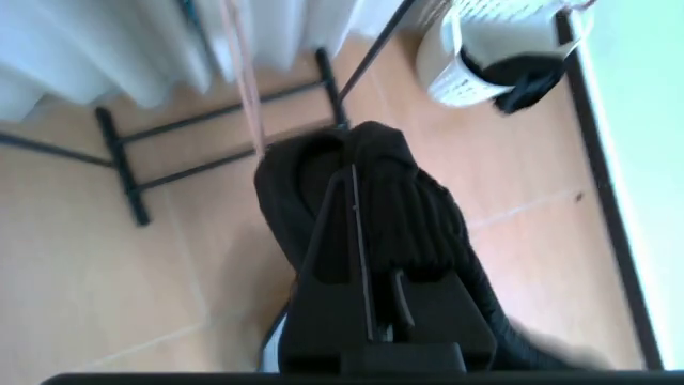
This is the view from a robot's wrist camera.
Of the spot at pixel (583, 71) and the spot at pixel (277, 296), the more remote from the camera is the spot at pixel (583, 71).
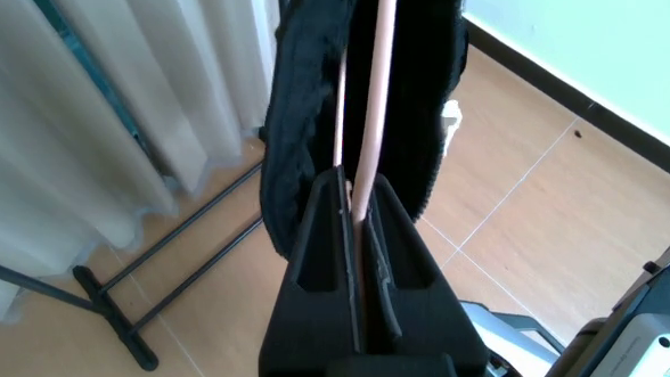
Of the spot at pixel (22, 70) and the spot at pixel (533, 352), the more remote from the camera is the spot at pixel (533, 352).
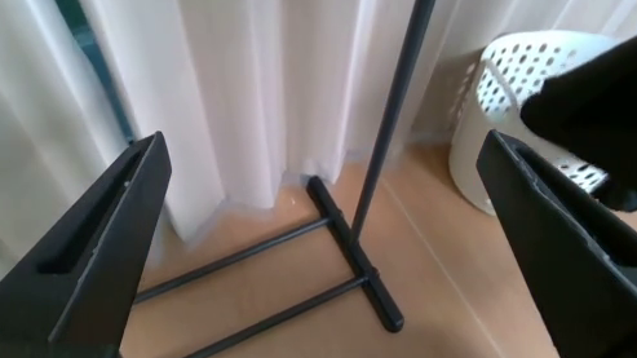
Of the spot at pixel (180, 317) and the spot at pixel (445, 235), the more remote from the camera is the spot at pixel (445, 235).
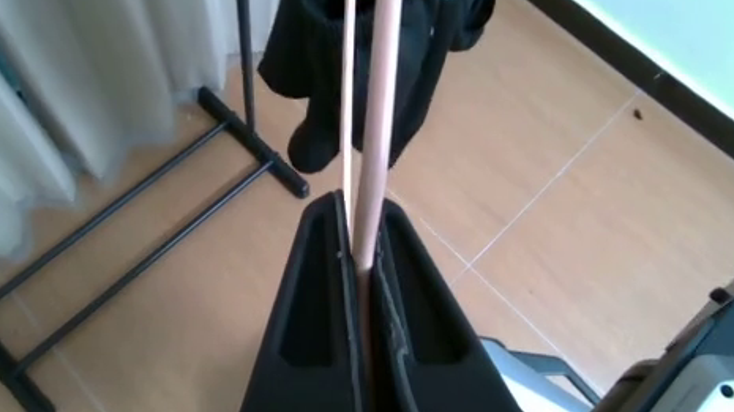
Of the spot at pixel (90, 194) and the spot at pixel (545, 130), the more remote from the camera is the spot at pixel (545, 130).
